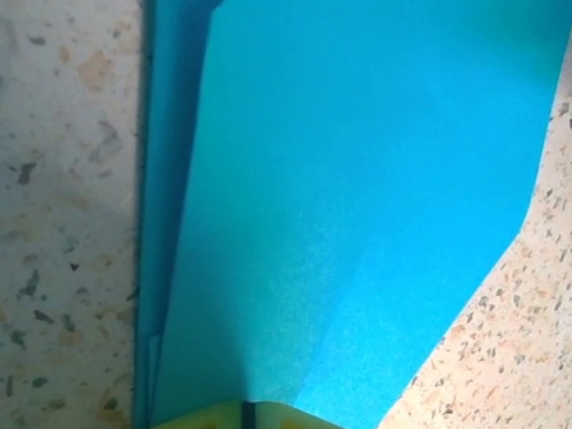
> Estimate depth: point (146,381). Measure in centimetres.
7.9 cm
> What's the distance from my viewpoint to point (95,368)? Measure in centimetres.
7.4 cm
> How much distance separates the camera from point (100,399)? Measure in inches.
3.0 in
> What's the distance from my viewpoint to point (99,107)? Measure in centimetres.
6.4 cm
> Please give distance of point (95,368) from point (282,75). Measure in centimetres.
4.9 cm
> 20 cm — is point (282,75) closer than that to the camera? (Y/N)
Y
